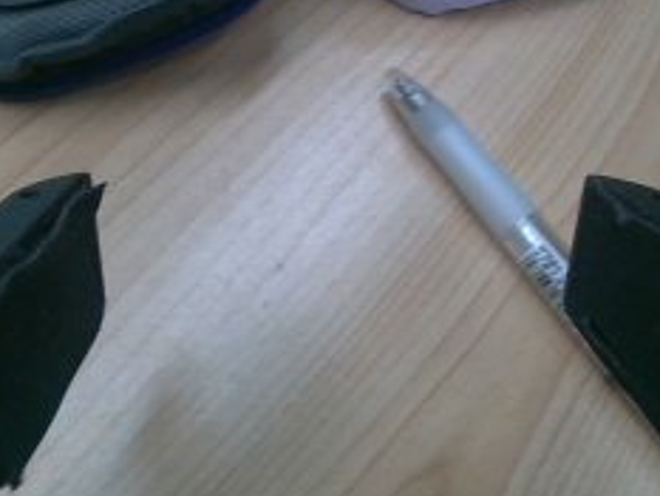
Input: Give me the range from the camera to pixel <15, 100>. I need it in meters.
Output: 0.157 m
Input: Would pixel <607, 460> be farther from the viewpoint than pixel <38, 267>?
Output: Yes
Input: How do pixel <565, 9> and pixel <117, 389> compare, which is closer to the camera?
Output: Pixel <117, 389>
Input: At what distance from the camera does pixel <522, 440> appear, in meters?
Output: 0.135 m
